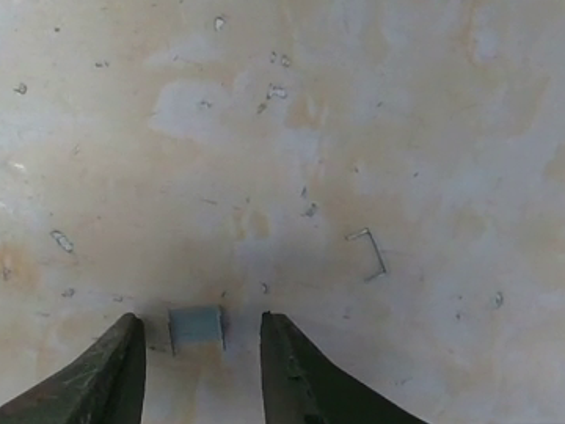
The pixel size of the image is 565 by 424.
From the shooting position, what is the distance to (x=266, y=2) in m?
0.13

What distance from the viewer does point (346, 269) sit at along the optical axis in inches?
5.96

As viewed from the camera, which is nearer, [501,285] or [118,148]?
[118,148]

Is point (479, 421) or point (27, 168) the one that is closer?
point (27, 168)

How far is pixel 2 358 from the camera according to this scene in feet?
0.47

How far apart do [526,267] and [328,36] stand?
0.08m

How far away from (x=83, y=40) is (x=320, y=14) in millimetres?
50

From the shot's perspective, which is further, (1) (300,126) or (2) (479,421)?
(2) (479,421)

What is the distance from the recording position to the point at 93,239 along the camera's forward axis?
13.8 cm

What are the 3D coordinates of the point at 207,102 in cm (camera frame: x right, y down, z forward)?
(-1.6, -2.3, 13.3)

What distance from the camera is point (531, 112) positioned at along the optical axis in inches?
5.77

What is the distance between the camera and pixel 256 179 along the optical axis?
0.14 m

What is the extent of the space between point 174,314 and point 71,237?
3.1 cm

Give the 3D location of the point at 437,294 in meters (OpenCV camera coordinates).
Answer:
(0.038, 0.021, 0.158)

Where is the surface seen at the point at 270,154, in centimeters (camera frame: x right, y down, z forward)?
(-0.3, -1.3, 13.9)

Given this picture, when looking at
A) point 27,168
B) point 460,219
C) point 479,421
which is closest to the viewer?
point 27,168

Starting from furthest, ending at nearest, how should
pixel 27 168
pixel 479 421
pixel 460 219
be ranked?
1. pixel 479 421
2. pixel 460 219
3. pixel 27 168

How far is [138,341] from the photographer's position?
0.13m

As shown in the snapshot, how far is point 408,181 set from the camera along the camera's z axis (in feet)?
0.48

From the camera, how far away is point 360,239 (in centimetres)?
14.9

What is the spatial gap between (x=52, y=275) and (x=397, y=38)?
94 mm

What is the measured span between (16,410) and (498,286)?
12.0 cm

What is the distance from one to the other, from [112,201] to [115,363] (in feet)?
0.14
